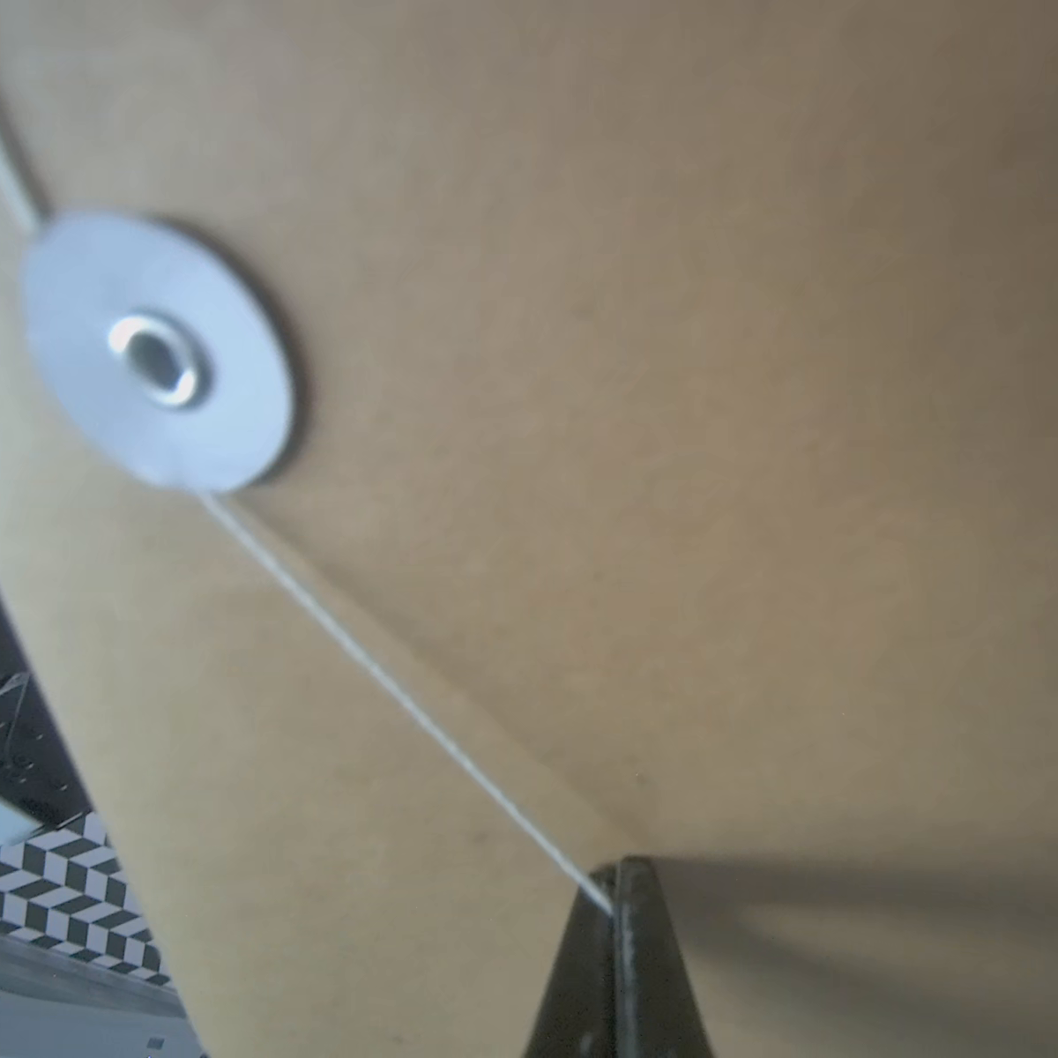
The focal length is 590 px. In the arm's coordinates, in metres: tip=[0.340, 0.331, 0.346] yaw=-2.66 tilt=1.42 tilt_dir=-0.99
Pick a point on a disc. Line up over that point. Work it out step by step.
Disc: at (159, 353)
Spot straight below the gripper: (604, 892)
Error right in the picture ≈ -0.001 m
Error up in the picture ≈ 0.017 m
Picture right, in the arm's axes = (cos(yaw), sin(yaw)) = (cos(-2.66), sin(-2.66)) = (-0.886, -0.463)
Picture up, in the arm's axes = (-sin(yaw), cos(yaw)) = (0.463, -0.886)
Move = error right × picture right + error up × picture up = -0.001 × (-0.886, -0.463) + 0.017 × (0.463, -0.886) = (0.009, -0.015) m
New position = tip + move = (0.340, 0.331) + (0.009, -0.015) = (0.349, 0.316) m
Distance to move = √(0.009² + (-0.015)²) = 0.017 m
Lined up before the move (within 0.02 m)? 0.017 < 0.02, so yes
